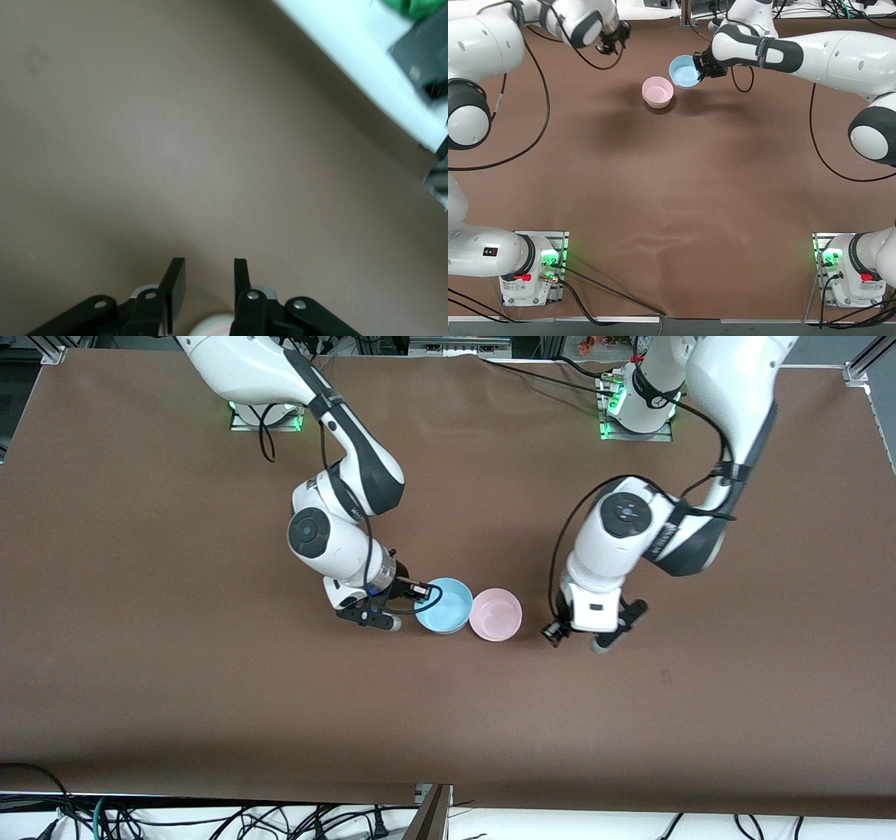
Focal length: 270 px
Report fingertip-to-blurred white strip at [350, 42] range. [mm] Leave out the unit.
404

